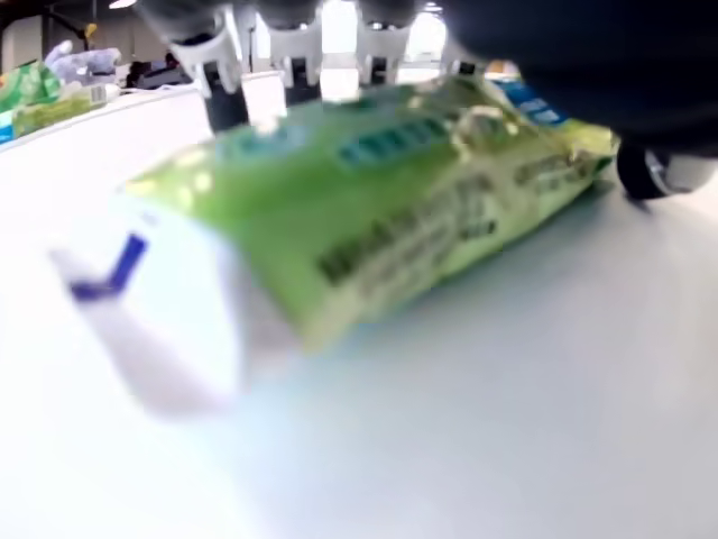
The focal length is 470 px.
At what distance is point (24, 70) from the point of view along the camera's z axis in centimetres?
40.0

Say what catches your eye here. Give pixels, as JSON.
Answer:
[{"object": "toothpaste tube", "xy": [380, 192]}, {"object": "table", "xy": [470, 428]}]

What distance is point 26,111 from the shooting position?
1.154ft
